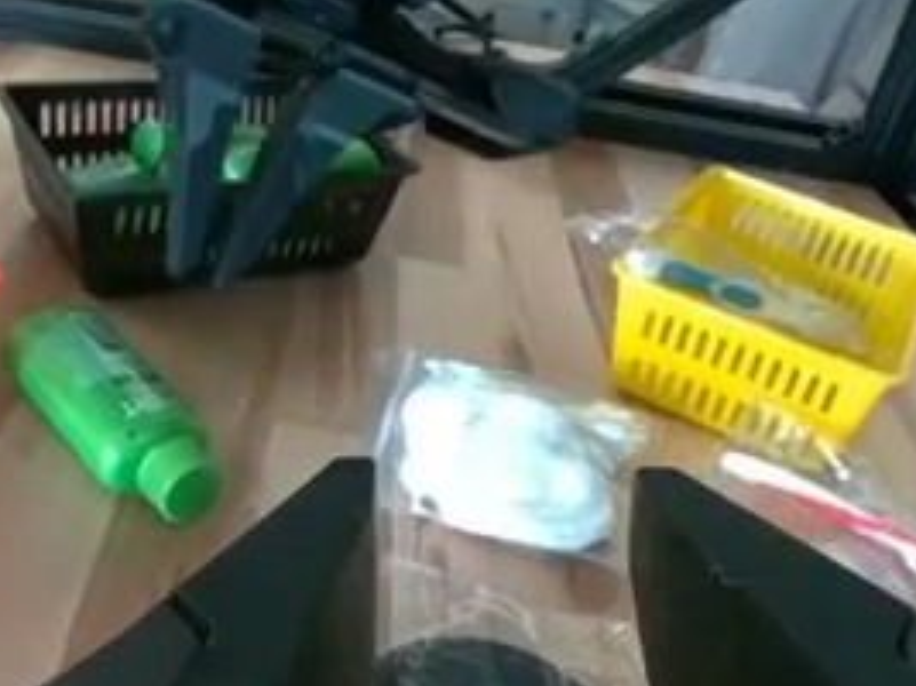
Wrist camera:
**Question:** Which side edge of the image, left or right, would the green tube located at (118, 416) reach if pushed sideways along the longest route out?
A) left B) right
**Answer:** B) right

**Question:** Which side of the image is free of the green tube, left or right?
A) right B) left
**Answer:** A) right

